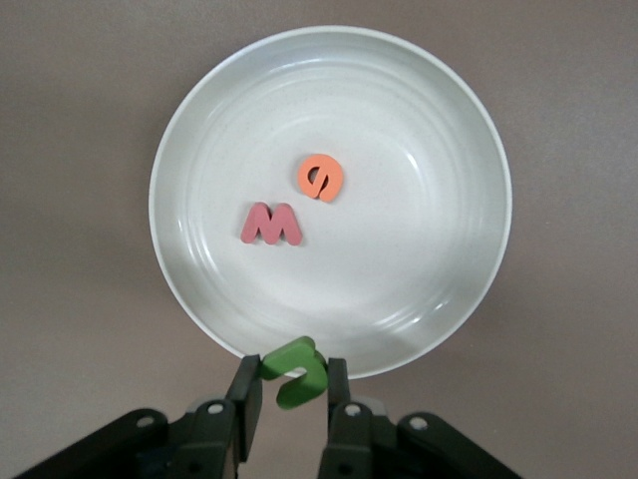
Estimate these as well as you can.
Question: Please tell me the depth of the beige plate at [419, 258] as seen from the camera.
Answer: 23.8 cm

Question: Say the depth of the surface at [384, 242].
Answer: 23.6 cm

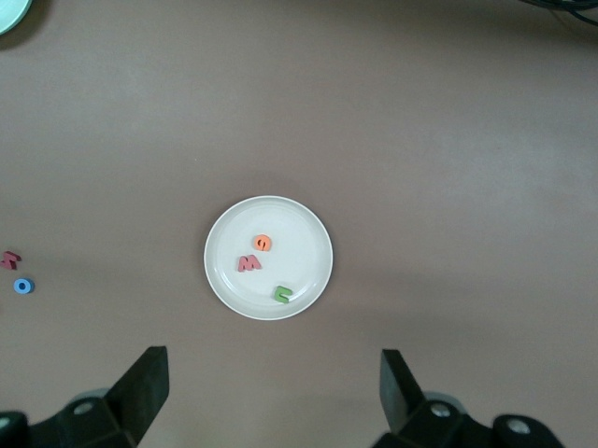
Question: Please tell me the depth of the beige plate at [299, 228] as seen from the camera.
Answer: 57.4 cm

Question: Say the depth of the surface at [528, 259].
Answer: 60.8 cm

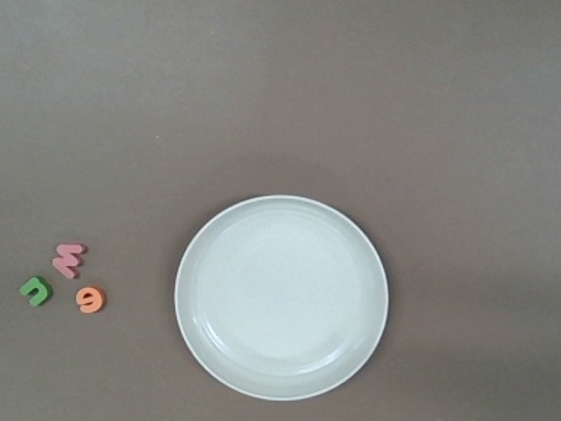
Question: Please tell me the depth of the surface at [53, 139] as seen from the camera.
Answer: 54.3 cm

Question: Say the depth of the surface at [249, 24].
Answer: 51.6 cm

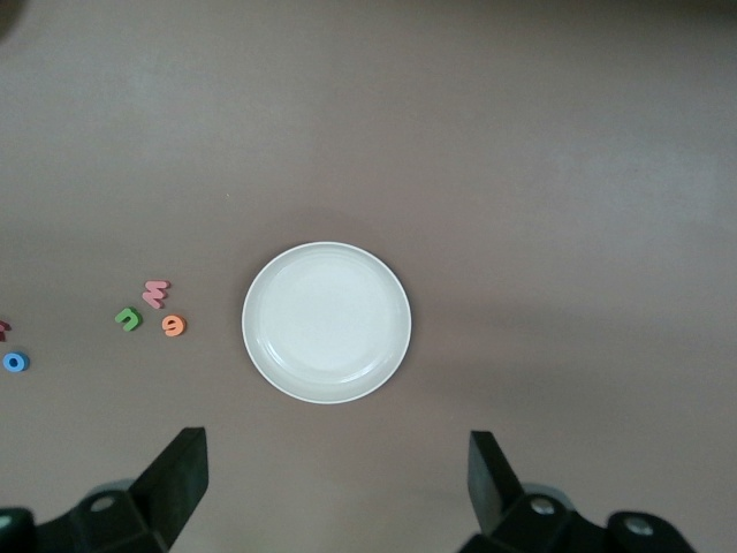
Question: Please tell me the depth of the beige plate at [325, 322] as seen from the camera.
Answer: 54.5 cm

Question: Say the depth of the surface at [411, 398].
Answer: 57.2 cm

